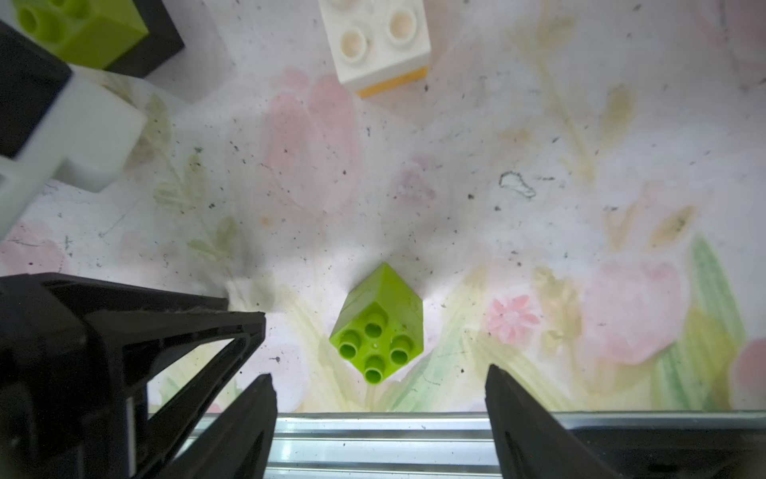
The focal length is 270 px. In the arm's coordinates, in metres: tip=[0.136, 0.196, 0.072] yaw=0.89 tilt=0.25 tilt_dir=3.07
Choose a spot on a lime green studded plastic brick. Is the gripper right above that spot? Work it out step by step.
Lime green studded plastic brick: pixel (376, 338)
Going straight down, the gripper lands at: (388, 347)
Gap right in the picture ≈ -0.005 m
Gap up in the picture ≈ 0.005 m
Picture right, in the arm's axes = (cos(yaw), sin(yaw)) = (cos(0.89), sin(0.89)) = (0.629, 0.777)
Picture up, in the arm's axes = (-sin(yaw), cos(yaw)) = (-0.777, 0.629)
Move = gap right * picture right + gap up * picture up = -0.005 * (0.629, 0.777) + 0.005 * (-0.777, 0.629) = (-0.007, -0.001) m
Goal = tip + move = (0.136, 0.196) + (-0.007, -0.001) = (0.129, 0.195) m
Distance to move = sqrt((-0.007)^2 + (-0.001)^2) = 0.007 m
Lined up (within 0.02 m)? 0.007 < 0.02, so yes
